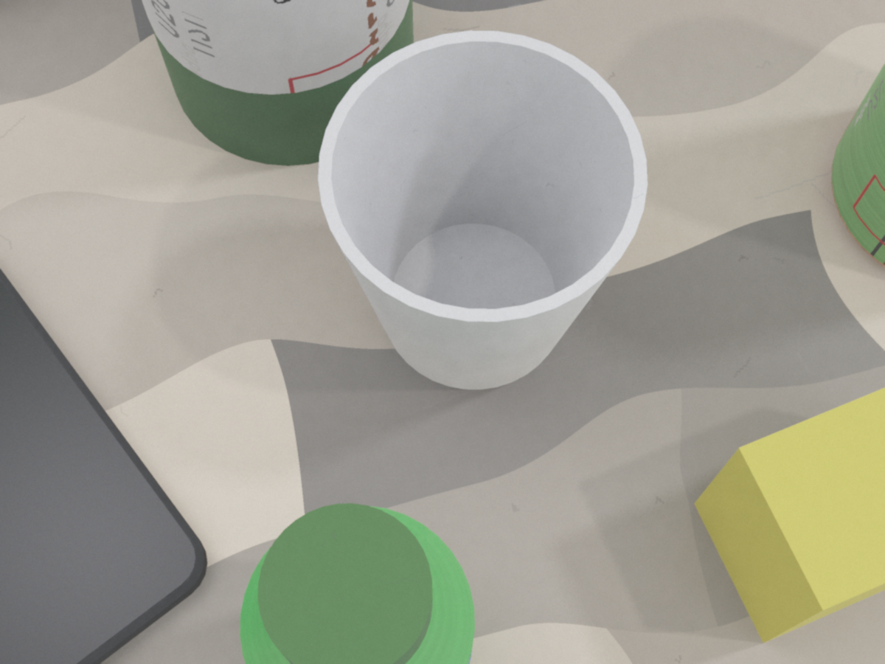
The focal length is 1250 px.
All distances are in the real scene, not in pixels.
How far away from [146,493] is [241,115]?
0.11 m

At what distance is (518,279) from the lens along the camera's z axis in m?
0.36

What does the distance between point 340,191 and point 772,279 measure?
140 mm

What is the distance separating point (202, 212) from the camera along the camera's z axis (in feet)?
1.23

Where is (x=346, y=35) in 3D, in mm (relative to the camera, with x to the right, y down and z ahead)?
(-25, -78, 328)

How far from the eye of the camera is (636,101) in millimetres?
388

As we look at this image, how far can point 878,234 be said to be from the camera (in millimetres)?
354

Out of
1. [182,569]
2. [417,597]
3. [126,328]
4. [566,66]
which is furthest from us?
[126,328]

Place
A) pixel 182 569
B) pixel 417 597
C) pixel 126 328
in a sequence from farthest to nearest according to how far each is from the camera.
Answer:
pixel 126 328
pixel 182 569
pixel 417 597

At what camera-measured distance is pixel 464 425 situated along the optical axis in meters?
0.35

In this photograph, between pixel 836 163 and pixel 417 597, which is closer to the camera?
pixel 417 597

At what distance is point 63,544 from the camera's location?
12.93 inches

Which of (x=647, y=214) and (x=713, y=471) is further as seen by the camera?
(x=647, y=214)

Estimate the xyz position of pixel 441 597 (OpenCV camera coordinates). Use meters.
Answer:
(0.000, 0.050, 0.235)

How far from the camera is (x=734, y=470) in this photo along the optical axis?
299mm

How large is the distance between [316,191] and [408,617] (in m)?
0.19

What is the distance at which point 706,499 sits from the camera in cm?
33.0

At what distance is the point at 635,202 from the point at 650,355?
8.1 centimetres

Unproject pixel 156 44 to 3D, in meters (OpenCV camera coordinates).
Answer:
(-0.090, -0.090, 0.395)

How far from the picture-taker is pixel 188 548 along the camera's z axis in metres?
0.33

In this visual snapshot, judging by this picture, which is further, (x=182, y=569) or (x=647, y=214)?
(x=647, y=214)

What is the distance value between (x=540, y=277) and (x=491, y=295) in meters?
0.01

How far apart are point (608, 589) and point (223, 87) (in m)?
0.17
